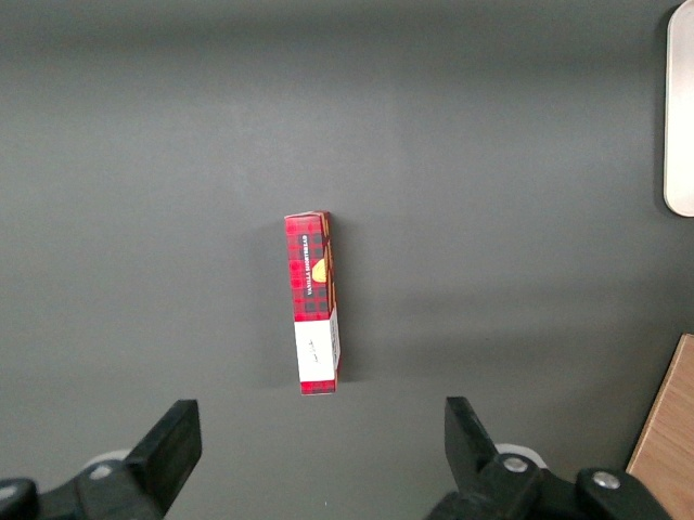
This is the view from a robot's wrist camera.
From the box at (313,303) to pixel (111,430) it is 382 mm.
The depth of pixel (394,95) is 515 mm.
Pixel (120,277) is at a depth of 558 mm.
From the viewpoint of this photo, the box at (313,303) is 470 mm away.
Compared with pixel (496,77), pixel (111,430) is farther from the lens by 89 mm.
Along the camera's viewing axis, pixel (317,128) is 523 mm out.
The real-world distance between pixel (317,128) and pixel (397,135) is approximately 100 mm.
